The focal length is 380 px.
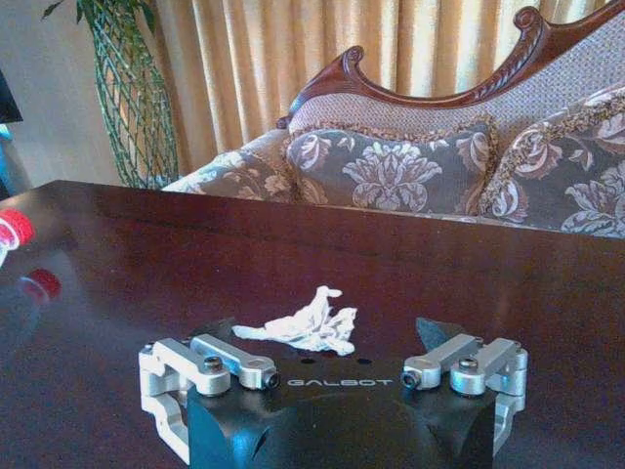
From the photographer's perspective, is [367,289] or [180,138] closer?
[367,289]

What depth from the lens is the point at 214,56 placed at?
7.163ft

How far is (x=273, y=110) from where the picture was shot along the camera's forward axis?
2.256m

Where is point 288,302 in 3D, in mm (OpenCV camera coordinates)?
(-13, 45, 265)

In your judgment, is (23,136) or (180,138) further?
(180,138)

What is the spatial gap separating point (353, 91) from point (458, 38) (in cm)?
67.1

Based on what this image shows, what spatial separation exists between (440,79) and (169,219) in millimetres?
1786

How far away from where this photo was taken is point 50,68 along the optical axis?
2.154 metres

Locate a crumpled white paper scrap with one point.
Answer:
(303, 327)

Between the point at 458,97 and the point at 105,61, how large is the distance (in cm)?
147.0

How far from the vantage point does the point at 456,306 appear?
24.7 cm

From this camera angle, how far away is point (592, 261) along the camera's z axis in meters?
0.277

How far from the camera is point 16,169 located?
2.121 metres

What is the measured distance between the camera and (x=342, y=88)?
146.4cm

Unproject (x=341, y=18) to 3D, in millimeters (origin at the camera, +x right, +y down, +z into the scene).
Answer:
(165, -1071, 1852)

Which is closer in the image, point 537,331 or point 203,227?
point 537,331

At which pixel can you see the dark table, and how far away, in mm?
(488,282), 264 mm

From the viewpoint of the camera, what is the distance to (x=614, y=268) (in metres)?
0.268

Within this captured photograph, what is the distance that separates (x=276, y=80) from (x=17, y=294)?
207.3 cm
